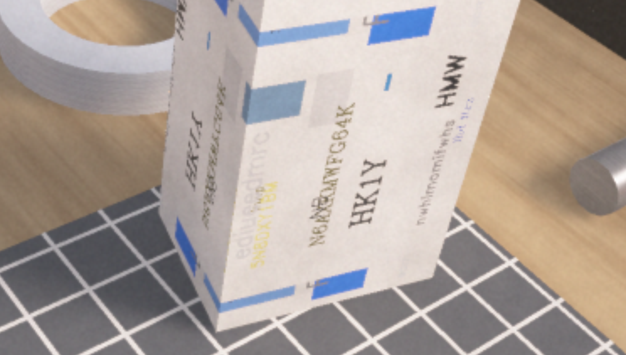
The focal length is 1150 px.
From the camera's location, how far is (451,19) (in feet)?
1.218

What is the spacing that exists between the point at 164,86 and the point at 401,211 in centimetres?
14.1

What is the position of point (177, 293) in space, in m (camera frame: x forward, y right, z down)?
(0.442, -0.052, 0.044)

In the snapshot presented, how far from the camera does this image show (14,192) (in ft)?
1.548

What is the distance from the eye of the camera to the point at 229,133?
37.9 cm

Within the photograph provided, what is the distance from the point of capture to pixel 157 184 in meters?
0.488

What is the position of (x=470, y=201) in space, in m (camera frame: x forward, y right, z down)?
(0.510, 0.069, 0.010)

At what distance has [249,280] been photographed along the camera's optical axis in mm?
418

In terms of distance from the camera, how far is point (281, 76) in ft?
1.167

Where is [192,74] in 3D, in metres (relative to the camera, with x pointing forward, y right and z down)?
(0.402, -0.042, -0.036)

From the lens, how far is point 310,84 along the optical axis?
0.364 metres

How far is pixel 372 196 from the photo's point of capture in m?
0.416

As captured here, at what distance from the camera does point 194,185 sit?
1.387 feet
